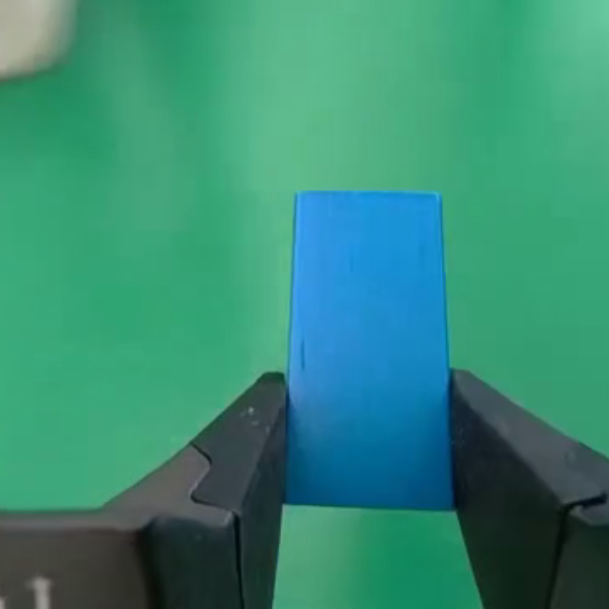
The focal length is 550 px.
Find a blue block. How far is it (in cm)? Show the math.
Location: (368, 359)
Opposite edges: (369, 193), (369, 506)
Apparent size = 506 - 193 = 313 px
Actual size ≈ 5.8 cm
Distance = focal length · actual size / apparent size = 550 · 5.8 / 313 = 10.2 cm
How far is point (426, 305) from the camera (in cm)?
10.1
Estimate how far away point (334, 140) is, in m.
0.25
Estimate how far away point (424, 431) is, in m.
0.10
